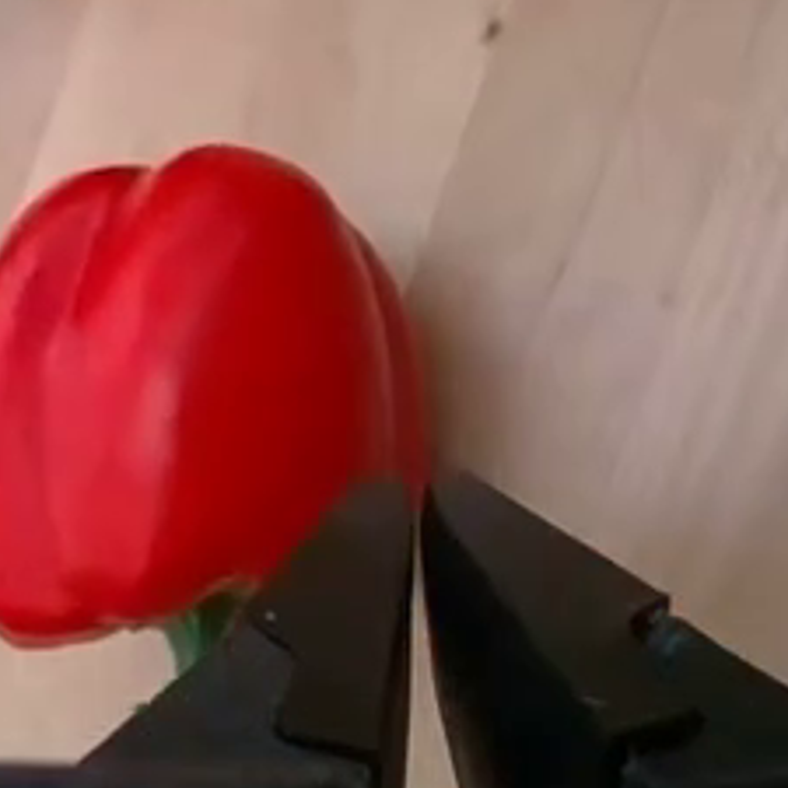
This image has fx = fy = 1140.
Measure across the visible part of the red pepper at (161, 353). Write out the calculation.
Real size ~ 6.7 cm
Opposite edges: (119, 165), (215, 588)
Size in pixels = sqrt((215 - 119)**2 + (588 - 165)**2) = 434 px
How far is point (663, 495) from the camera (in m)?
0.20
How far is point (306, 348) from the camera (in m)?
0.16
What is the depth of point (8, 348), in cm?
16.9
